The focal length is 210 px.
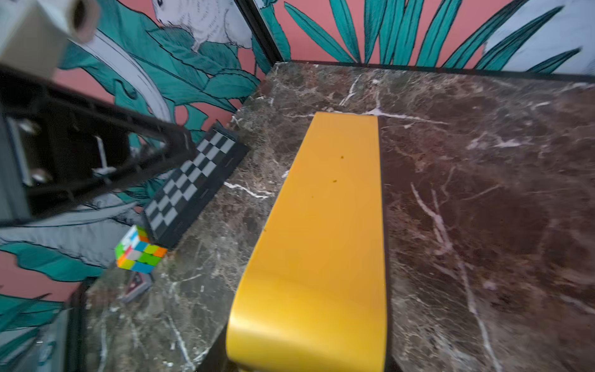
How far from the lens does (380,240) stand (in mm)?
75

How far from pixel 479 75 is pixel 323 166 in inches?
12.27

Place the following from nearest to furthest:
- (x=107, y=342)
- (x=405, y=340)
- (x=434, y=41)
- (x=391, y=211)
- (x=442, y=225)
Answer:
(x=405, y=340)
(x=442, y=225)
(x=391, y=211)
(x=434, y=41)
(x=107, y=342)

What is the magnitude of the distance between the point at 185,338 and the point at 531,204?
1.419 feet

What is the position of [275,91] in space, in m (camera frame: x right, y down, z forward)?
(-0.053, -0.209, 0.507)

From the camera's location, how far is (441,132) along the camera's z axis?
0.270 meters

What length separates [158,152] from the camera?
0.396 feet

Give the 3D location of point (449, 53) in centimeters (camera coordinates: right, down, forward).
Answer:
(22.7, -18.4, 32.2)

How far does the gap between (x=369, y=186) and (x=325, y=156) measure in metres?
0.029

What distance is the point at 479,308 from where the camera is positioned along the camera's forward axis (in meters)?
0.179

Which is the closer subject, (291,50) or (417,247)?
(417,247)

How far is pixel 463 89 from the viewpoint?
284 millimetres

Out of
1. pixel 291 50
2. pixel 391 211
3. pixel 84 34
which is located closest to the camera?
pixel 84 34

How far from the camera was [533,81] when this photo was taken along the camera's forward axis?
0.248 metres

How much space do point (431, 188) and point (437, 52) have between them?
0.222 m

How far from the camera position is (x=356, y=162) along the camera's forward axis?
10.9 cm

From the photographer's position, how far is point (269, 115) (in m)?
0.471

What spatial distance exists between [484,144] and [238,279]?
1.133 ft

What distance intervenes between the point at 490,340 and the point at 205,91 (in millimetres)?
631

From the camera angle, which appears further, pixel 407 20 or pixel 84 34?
pixel 407 20

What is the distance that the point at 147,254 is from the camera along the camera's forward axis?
0.388 metres

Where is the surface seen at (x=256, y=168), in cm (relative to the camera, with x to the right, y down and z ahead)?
(-7.8, -3.0, 40.4)

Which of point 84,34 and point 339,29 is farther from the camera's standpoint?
point 339,29
